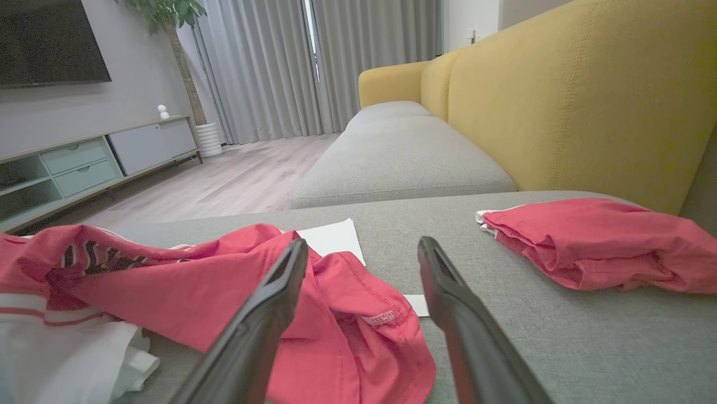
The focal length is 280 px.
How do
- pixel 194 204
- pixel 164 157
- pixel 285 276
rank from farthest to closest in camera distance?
1. pixel 164 157
2. pixel 194 204
3. pixel 285 276

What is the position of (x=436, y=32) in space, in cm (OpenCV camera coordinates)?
(88.9, -220.2, 312.0)

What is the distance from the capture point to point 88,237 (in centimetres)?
19.5

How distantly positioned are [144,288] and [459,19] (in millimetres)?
2910

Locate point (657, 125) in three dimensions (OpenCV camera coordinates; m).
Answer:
(0.544, -0.181, 0.474)

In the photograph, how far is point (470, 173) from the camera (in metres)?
0.659

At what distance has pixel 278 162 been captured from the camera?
2564 mm

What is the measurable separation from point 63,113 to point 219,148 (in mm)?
1415

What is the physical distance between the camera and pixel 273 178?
209.6 cm

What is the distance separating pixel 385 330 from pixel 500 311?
4.24 inches

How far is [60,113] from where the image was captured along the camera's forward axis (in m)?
1.933

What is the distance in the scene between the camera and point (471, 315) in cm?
7.4

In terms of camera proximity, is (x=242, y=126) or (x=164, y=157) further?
(x=242, y=126)

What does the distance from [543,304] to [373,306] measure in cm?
15.1

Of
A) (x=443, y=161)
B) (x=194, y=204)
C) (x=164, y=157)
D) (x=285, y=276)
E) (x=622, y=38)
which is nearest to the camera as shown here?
(x=285, y=276)

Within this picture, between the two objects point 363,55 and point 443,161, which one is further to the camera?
point 363,55

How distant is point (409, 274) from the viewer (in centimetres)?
28.1

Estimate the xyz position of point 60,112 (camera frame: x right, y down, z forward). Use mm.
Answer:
(-2225, -836, 1933)

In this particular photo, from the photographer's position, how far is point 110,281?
0.206 meters

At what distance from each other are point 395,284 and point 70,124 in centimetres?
295.3

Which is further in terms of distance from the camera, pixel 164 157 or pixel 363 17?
pixel 363 17

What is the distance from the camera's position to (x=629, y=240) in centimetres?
21.0

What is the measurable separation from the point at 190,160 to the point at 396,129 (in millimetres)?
2882
